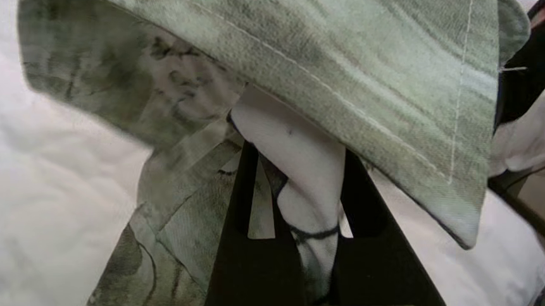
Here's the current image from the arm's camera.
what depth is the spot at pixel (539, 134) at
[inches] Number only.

40.3

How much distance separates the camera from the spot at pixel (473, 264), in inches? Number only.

20.8

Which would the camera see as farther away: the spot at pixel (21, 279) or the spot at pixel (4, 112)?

spot at pixel (4, 112)

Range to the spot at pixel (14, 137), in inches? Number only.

17.6

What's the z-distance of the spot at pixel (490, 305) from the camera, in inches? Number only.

20.3

